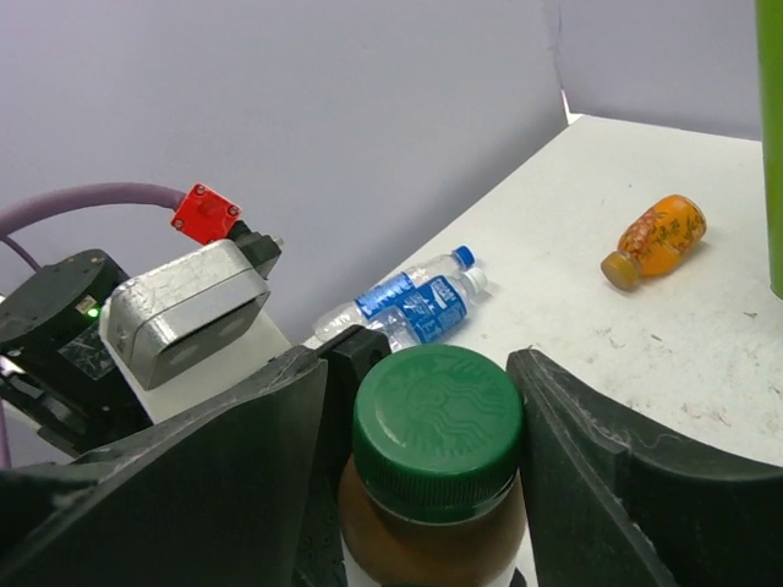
Input: If the photo were a map with north at the top, would the green cap at pixel (437, 416) be north of the bottle at pixel (660, 237)?
Output: no
Input: In image pixels, stepping by dx = x of the bottle at pixel (660, 237) minus x of the green cap at pixel (437, 416) moves you which way, right or left?
Output: right
Input: To give the green cap at pixel (437, 416) more sideways clearance from the bottle at pixel (660, 237), which way should the green cap at pixel (437, 416) be slid in the image, left or right?
Output: left
Input: Would someone be mistaken to describe the bottle at pixel (660, 237) as bigger than the green cap at pixel (437, 416)?
Output: no
Input: If the camera focused exactly on the green cap at pixel (437, 416), would the bottle at pixel (660, 237) be blurred because it lies in front of the focus or behind the focus?
Output: behind the focus
Input: Suppose a depth sensor's output is colored so far things are bright and near things are dark. Which of the bottle at pixel (660, 237) or the green cap at pixel (437, 416) shows up brighter?
Output: the bottle
